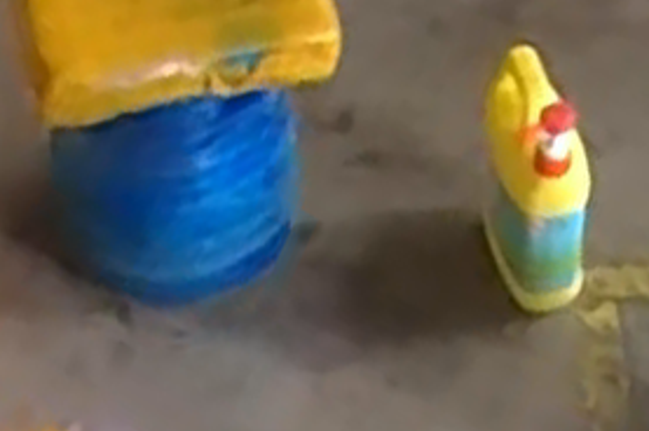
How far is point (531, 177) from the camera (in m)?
1.490
